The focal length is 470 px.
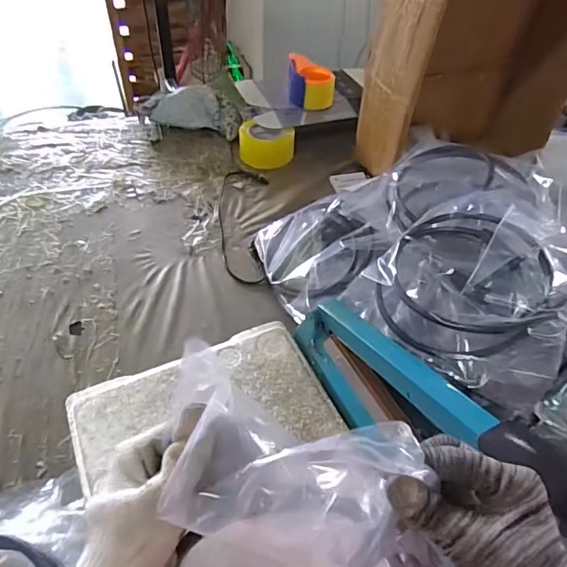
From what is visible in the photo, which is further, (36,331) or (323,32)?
(323,32)

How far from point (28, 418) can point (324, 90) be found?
860 millimetres

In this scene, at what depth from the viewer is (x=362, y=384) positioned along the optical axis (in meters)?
0.567

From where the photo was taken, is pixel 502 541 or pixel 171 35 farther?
pixel 171 35

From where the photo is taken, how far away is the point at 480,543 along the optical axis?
23.9cm

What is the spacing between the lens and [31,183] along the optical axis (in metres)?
0.936

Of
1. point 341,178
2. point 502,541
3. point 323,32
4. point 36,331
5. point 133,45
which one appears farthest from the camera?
point 133,45

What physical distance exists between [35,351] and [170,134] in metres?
0.607

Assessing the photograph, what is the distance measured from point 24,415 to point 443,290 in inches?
21.90

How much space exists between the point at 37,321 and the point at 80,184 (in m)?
0.354

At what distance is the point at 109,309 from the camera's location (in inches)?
28.52

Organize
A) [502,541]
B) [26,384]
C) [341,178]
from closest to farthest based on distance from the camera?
[502,541]
[26,384]
[341,178]

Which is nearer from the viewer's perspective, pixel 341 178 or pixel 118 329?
pixel 118 329

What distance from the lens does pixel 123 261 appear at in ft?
2.617

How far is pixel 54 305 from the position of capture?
2.382 feet

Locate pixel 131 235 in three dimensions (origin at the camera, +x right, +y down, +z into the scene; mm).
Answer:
(-275, -86, 845)

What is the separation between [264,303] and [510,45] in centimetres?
71.2

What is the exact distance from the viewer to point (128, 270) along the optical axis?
782 millimetres

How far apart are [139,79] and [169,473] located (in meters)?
2.493

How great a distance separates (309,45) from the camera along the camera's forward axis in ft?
5.432

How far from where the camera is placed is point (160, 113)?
1088 mm

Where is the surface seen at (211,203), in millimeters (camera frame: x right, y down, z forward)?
(-140, -156, 914)

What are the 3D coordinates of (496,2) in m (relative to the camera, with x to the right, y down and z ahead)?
(0.403, -0.531, 0.885)
